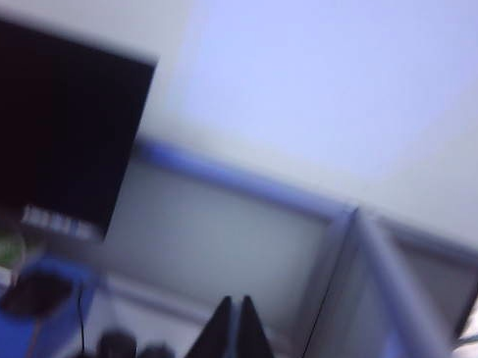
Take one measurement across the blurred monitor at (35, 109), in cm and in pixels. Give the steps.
True size: about 29.9 cm
Edges: (6, 205), (58, 35)
Size in the image = sqrt((58 - 6)^2 + (205 - 35)^2) = 178 px
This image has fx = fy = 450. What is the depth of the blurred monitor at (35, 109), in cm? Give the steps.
Depth = focal length * true size / size in the image = 450 * 29.9 / 178 = 75.6 cm
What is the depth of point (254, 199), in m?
0.85
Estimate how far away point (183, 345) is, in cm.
84.7
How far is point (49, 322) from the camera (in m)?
0.68
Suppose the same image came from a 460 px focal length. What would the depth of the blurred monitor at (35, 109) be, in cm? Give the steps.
Depth = focal length * true size / size in the image = 460 * 29.9 / 178 = 77.3 cm
